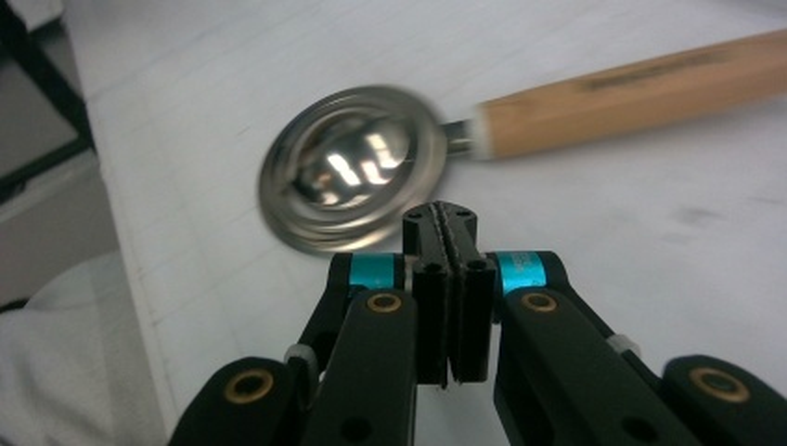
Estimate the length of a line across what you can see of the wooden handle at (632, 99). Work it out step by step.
Real size ≈ 1.9 cm
Edges: (625, 67), (639, 128)
Apparent size = √((639 - 625)² + (128 - 67)²) = 63 px
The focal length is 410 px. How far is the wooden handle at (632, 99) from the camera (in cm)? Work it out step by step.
Distance from the camera = focal length · real size / apparent size = 410 · 1.9 / 63 = 12.4 cm
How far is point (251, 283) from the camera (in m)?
0.14
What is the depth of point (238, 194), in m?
0.15
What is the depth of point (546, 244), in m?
0.12
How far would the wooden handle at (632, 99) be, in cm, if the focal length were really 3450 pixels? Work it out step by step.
Distance from the camera = focal length · real size / apparent size = 3450 · 1.9 / 63 = 104.0 cm
